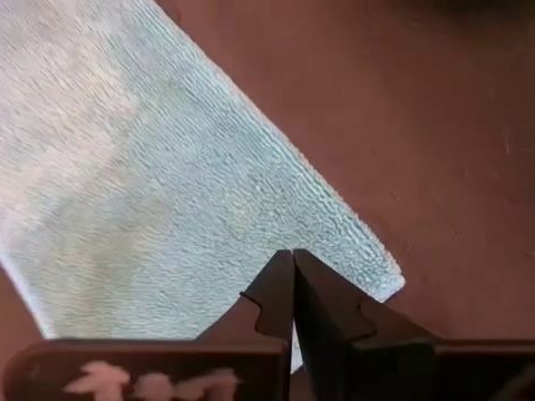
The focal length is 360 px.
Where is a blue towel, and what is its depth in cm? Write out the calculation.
Pixel: (144, 188)
Edge pixels: (2, 263), (255, 109)
Apparent size = √((255 − 2)² + (263 − 109)²) = 296 px
Real size ≈ 15.5 cm
Distance = focal length × real size ÷ apparent size = 360 × 15.5 ÷ 296 = 18.9 cm
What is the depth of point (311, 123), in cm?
18.4
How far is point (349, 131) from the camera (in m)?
0.179
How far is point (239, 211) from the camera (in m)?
0.168
